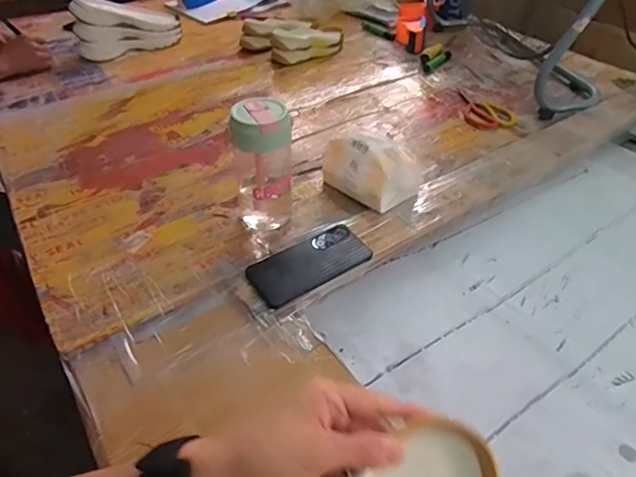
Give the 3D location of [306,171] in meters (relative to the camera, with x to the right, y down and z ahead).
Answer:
(-0.021, -0.119, 0.852)

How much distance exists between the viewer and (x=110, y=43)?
126.4cm

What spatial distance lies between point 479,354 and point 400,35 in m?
1.00

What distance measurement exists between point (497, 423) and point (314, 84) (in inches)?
33.43

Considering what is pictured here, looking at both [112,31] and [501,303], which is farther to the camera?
[112,31]

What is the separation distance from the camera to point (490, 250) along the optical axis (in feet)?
2.50

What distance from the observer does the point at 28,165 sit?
34.52 inches

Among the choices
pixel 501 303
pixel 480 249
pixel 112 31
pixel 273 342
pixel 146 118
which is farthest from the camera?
pixel 112 31

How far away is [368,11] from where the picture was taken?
1431 mm

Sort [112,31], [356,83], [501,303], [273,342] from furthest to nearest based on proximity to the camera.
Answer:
[112,31]
[356,83]
[501,303]
[273,342]

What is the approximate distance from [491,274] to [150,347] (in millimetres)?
496

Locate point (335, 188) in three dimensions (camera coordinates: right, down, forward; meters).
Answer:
(0.030, -0.084, 0.806)

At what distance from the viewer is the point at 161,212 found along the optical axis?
2.538ft

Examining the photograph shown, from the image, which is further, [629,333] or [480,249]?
[480,249]

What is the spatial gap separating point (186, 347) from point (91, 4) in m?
1.06

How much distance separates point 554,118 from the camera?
98.1cm

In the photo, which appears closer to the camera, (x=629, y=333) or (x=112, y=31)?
(x=629, y=333)

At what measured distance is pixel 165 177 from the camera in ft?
2.73

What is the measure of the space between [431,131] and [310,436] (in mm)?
791

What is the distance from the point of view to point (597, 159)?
3.040 ft

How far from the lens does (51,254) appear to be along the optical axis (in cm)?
69.7

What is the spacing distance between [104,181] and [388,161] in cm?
49.8

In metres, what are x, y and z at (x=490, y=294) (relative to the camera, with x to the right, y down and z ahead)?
(0.255, 0.083, 0.698)
